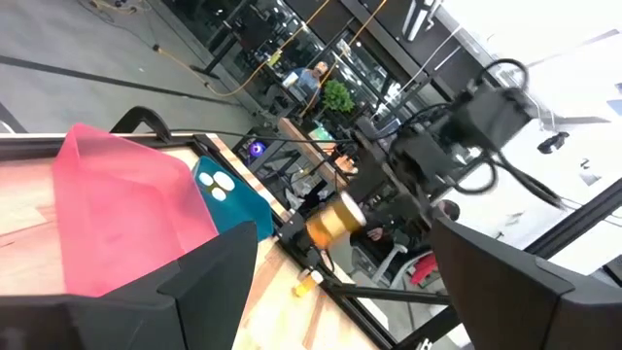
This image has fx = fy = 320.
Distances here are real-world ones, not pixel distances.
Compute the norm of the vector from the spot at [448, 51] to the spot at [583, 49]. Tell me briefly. roughly 1.29 meters
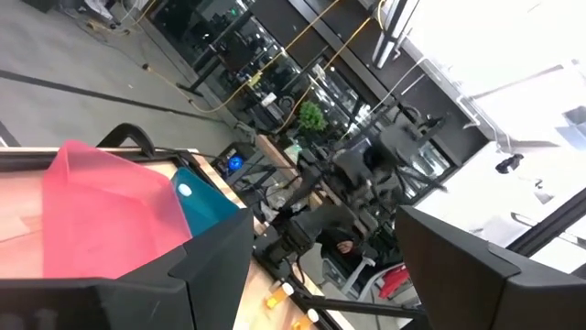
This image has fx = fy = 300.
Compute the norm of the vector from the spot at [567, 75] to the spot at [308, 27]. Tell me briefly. roughly 2.87 meters
